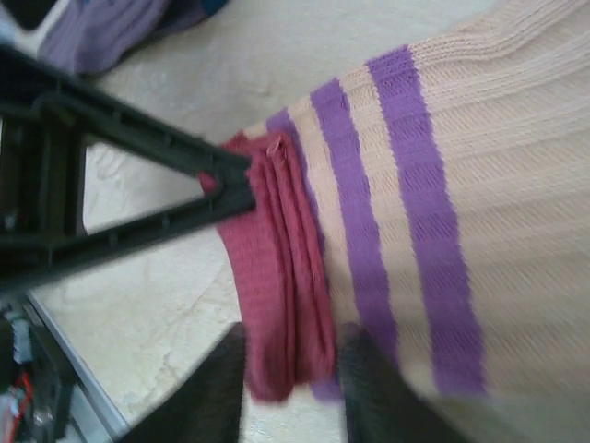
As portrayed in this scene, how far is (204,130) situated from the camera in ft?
0.552

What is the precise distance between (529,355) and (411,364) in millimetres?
26

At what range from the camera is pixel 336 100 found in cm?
10.7

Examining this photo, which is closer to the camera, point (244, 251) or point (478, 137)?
point (478, 137)

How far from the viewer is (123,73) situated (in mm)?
231

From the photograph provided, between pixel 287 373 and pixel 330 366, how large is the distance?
0.012 meters

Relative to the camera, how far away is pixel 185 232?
109 millimetres

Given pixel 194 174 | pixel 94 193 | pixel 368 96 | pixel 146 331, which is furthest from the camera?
pixel 94 193

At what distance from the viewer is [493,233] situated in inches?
3.40

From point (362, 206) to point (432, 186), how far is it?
19mm

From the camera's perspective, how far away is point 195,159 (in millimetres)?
114

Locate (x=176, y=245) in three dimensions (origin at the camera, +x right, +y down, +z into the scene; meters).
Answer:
(-0.057, 0.013, 0.178)

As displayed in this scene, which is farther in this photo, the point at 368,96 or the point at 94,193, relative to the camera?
the point at 94,193

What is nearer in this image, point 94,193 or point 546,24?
point 546,24

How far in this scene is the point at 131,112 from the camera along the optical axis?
0.104m

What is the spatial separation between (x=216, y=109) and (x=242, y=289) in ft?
0.287

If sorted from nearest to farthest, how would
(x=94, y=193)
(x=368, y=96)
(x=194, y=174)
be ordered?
(x=368, y=96) < (x=194, y=174) < (x=94, y=193)

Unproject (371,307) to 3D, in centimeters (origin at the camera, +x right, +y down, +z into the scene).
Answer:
(2.1, 2.3, 9.6)

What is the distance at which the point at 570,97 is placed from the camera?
0.257ft

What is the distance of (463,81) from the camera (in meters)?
0.092

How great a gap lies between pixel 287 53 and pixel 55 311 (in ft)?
0.922

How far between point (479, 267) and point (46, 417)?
304mm

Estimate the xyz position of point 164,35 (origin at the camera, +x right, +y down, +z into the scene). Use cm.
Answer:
(-7.0, -10.0, 19.7)
